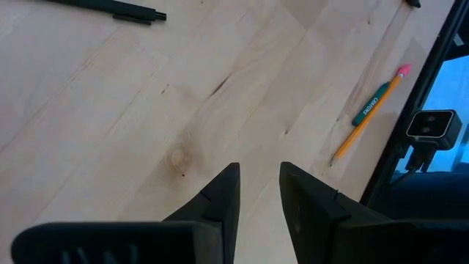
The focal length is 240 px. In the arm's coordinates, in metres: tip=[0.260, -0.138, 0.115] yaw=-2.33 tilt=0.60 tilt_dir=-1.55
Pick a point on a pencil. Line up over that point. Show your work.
Pencil: pixel (404, 70)
Where the gripper would land: (191, 161)
Gap right in the image ≈ 0.302 m
Gap up in the image ≈ 0.124 m
Image right, in the arm's axes = (cos(yaw), sin(yaw)) = (cos(-2.33), sin(-2.33)) = (-0.688, -0.725)
Image up, in the arm's axes = (-sin(yaw), cos(yaw)) = (0.725, -0.688)
Move = gap right × image right + gap up × image up = 0.302 × (-0.688, -0.725) + 0.124 × (0.725, -0.688) = (-0.118, -0.304) m
Target = tip + move = (0.260, -0.138) + (-0.118, -0.304) = (0.142, -0.442) m
Distance to move = √((-0.118)² + (-0.304)²) = 0.326 m
Lined up already (within 0.02 m)? 0.326 ≥ 0.02, so no
